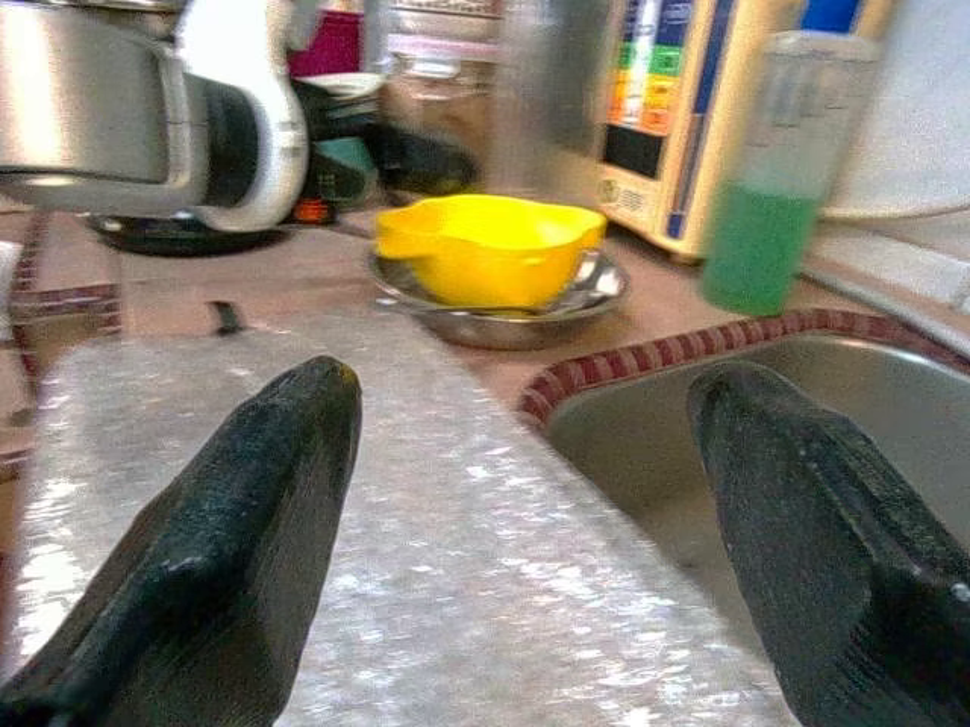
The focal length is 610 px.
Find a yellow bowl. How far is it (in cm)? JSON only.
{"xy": [476, 249], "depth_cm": 32.2}
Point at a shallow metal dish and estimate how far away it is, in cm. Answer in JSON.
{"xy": [510, 332], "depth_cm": 32.5}
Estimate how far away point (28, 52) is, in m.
0.17
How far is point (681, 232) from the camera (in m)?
0.44
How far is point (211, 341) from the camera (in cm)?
29.3
